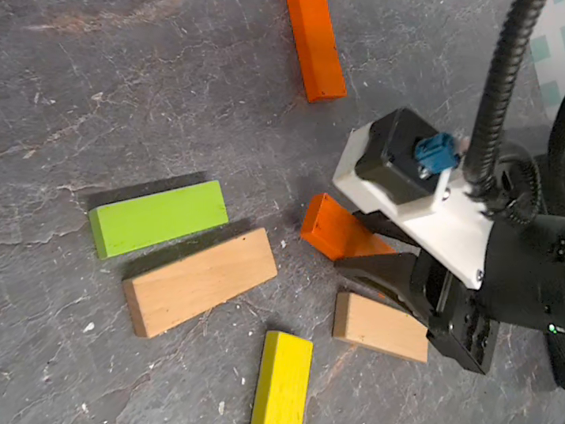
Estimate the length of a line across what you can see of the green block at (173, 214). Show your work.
Physical size ≈ 7.6 cm
Endpoints: (93, 235), (223, 202)
Size in the image = √((223 − 93)² + (235 − 202)²) = 134 px
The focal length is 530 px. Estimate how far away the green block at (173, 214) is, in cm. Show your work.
Distance = focal length × physical size / size in the image = 530 × 7.6 / 134 = 30.1 cm
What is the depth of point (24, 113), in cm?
26.0
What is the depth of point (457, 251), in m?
0.268
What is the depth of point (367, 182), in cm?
25.4
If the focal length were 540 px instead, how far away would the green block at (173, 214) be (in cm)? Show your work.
Distance = focal length × physical size / size in the image = 540 × 7.6 / 134 = 30.6 cm
